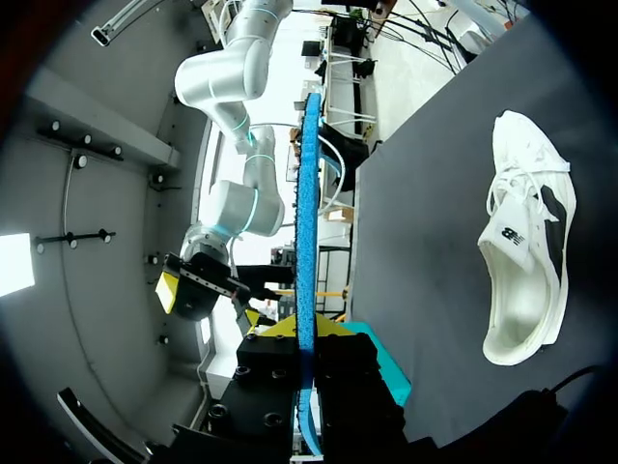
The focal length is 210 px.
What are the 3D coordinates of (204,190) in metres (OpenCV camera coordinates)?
(-1.581, -0.706, 2.794)

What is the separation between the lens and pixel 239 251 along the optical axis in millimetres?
3251

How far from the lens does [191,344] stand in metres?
2.907

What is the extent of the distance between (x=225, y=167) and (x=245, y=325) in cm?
350.1

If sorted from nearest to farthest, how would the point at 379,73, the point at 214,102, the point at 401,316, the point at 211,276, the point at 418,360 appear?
the point at 211,276 → the point at 214,102 → the point at 418,360 → the point at 401,316 → the point at 379,73

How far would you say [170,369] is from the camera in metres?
2.664

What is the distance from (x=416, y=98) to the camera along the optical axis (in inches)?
56.58

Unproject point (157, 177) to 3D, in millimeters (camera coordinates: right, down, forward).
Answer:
(-2331, -930, 2459)

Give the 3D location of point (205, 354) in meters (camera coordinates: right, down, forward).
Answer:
(-1.953, 2.243, 3.079)

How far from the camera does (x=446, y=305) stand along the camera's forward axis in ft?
1.010

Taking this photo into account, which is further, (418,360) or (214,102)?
(418,360)

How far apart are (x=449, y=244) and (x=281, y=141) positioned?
10.984 feet

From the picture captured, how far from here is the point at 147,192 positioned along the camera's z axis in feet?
7.632

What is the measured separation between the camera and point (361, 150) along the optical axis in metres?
2.207

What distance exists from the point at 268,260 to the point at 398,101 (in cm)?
293.9

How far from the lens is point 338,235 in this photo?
3401mm

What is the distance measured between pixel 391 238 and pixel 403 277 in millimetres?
138

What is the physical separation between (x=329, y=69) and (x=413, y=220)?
11.615 feet

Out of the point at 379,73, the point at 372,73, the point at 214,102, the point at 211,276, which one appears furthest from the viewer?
the point at 372,73

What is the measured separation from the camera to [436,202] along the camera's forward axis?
367 millimetres

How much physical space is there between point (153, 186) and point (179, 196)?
0.496 metres

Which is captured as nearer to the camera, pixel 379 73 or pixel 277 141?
pixel 379 73
